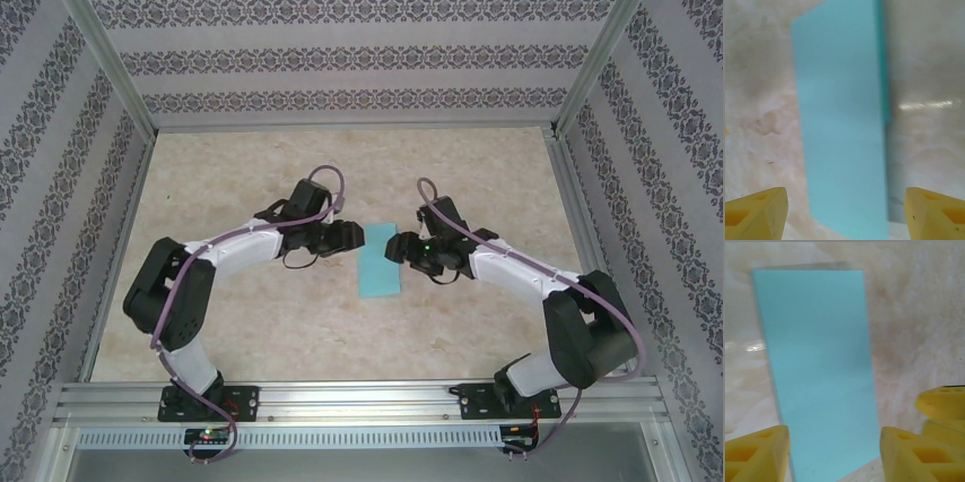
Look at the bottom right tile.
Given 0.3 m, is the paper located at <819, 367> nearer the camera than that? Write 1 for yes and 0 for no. 1
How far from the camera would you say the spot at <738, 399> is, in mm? 134 mm
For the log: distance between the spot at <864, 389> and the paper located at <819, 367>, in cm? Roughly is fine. 7 cm
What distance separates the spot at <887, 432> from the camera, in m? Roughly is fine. 0.08 m
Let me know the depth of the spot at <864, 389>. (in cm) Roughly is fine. 23 cm
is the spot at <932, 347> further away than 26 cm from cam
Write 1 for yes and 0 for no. 1
